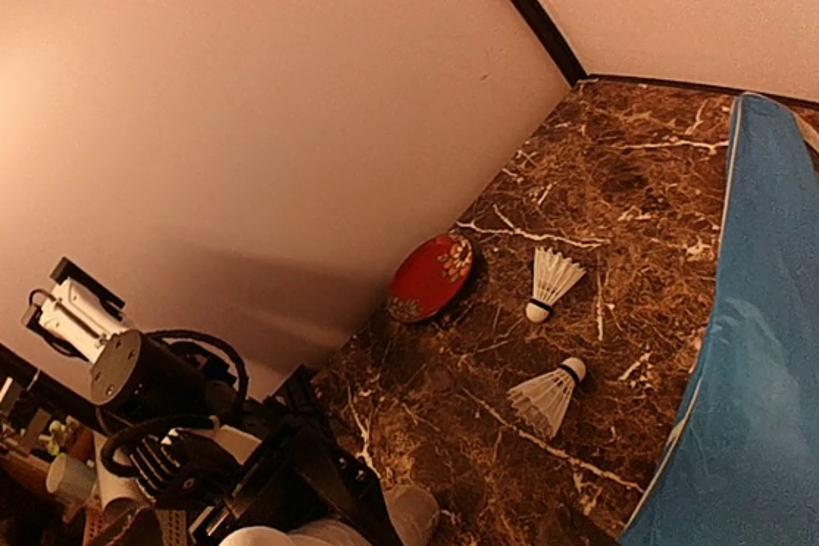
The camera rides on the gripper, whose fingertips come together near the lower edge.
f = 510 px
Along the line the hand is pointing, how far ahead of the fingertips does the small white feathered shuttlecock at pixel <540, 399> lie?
It's 28.2 cm.
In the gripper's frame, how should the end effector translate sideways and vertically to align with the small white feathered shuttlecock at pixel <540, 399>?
It's 17.4 cm right and 19.4 cm down in the gripper's frame.
